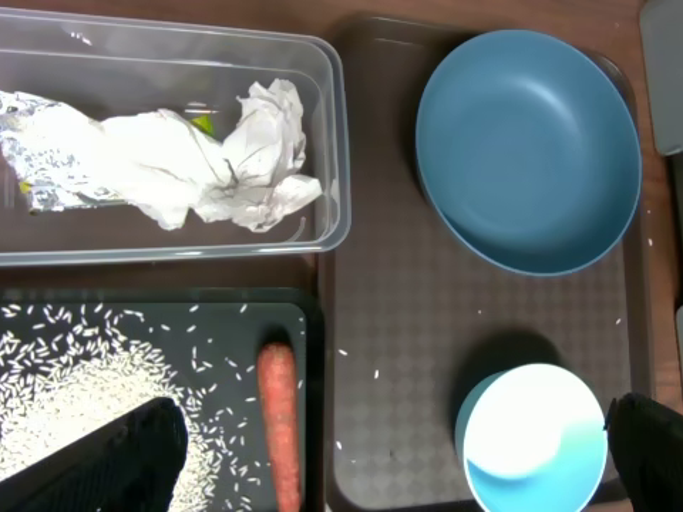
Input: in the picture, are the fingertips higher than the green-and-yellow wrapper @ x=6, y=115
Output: no
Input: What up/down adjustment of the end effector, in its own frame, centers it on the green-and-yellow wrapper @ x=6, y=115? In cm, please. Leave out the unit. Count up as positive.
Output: +2.7
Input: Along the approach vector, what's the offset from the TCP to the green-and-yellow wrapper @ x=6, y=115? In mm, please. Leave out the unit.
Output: 213
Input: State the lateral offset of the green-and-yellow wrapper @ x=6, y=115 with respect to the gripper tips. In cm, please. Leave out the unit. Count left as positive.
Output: +23.2
